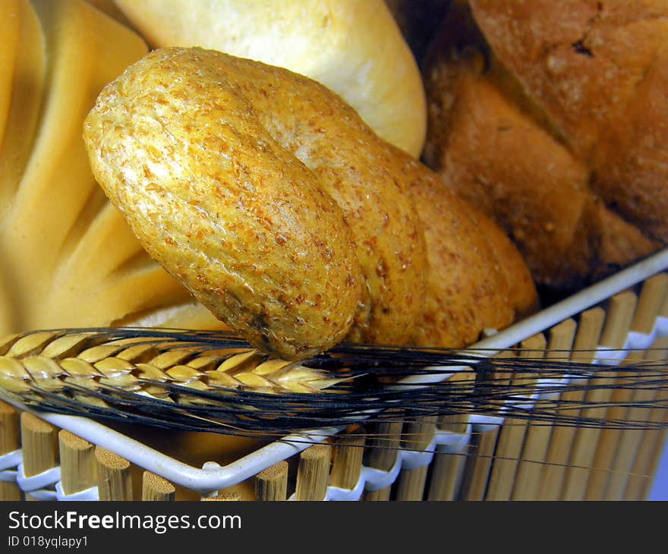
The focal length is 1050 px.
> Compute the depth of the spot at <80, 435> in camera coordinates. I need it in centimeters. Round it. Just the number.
25
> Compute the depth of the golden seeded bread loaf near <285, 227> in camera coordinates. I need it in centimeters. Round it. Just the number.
24
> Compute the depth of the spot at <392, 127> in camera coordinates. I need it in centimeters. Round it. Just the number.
32
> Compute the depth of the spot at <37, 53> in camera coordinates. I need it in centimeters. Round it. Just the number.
29
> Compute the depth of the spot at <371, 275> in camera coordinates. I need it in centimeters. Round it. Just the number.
27
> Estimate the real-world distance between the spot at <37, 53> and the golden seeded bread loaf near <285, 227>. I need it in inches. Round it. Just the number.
4
